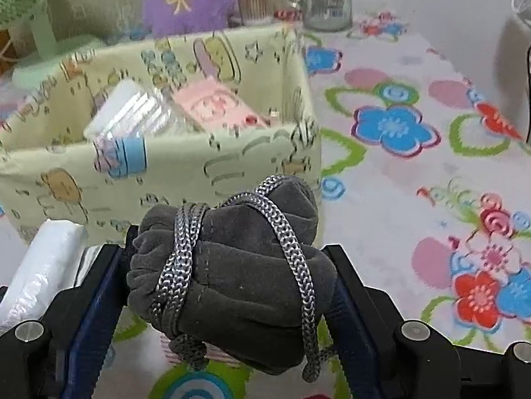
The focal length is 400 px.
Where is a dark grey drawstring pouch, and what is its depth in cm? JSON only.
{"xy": [237, 276], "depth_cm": 9.6}
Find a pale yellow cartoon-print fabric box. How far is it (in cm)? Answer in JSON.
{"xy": [40, 168], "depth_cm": 19.3}
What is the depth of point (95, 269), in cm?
9.9
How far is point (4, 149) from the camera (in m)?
0.224
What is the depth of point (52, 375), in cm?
6.5
